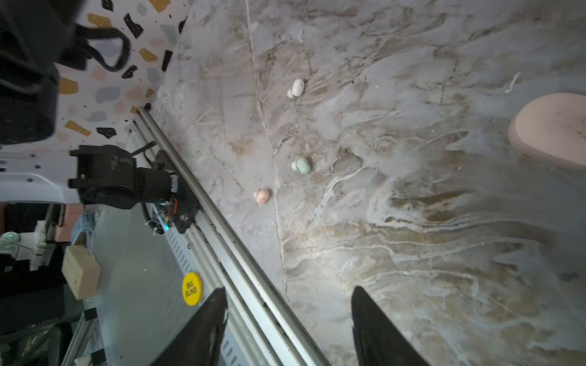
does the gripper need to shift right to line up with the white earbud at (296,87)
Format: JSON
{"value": true}
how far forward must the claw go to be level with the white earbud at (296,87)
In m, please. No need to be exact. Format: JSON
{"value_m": 0.24}
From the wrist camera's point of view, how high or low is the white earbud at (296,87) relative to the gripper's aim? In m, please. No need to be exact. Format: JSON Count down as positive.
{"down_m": -0.07}
